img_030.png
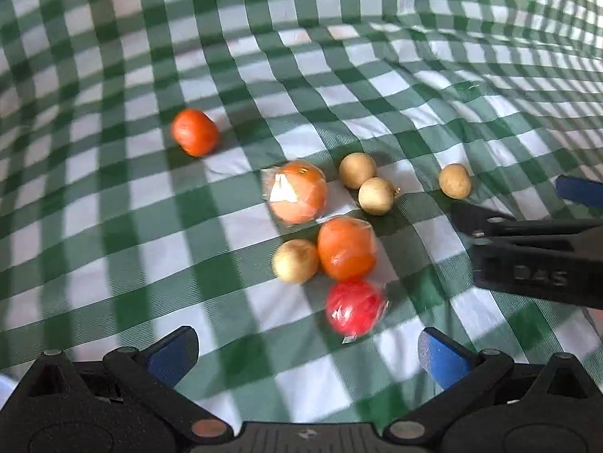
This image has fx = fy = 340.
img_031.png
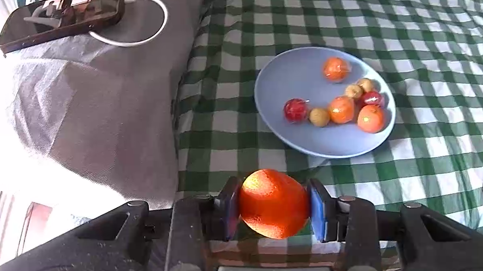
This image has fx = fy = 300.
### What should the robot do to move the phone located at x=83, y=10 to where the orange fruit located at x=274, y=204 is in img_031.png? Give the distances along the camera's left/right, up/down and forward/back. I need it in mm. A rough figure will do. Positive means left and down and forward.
[-202, 144, -135]

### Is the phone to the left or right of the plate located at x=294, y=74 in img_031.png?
left

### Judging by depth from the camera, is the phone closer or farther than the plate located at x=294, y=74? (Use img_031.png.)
closer

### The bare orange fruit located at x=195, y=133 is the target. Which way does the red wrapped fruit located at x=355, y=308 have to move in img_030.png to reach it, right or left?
left

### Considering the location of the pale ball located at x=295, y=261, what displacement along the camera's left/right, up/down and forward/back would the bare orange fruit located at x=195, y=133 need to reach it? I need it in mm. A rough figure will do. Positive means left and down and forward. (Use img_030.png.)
[-74, 90, -36]

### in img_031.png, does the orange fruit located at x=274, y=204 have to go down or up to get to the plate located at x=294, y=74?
up

